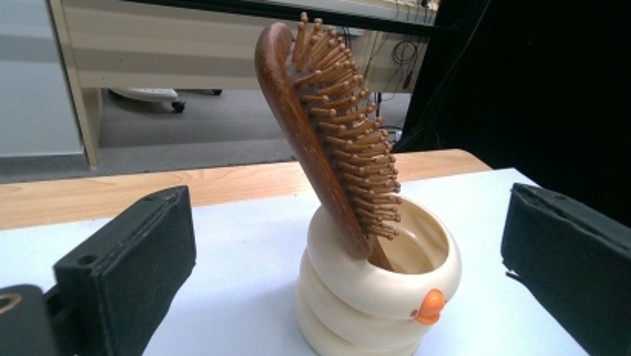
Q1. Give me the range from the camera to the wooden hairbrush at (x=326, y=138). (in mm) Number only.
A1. 142

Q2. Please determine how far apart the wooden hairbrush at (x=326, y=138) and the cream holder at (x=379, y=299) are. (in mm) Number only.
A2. 100

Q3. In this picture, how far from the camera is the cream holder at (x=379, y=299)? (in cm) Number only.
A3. 18.5

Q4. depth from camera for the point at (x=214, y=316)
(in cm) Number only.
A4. 24.7

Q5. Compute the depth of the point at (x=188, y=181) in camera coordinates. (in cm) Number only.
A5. 39.8

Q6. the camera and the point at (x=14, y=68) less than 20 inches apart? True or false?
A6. false

